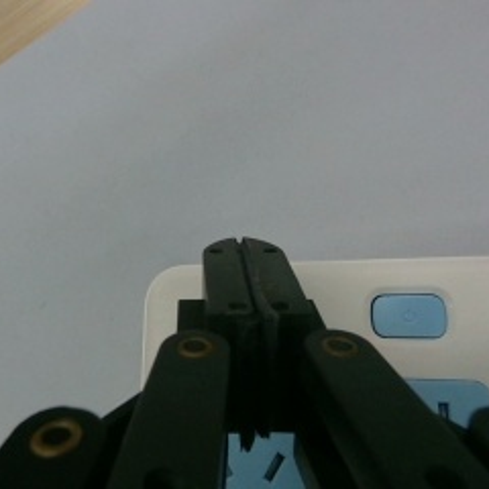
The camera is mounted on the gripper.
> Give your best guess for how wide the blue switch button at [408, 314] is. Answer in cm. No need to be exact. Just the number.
1
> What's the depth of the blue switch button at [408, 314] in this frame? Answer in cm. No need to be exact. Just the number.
12
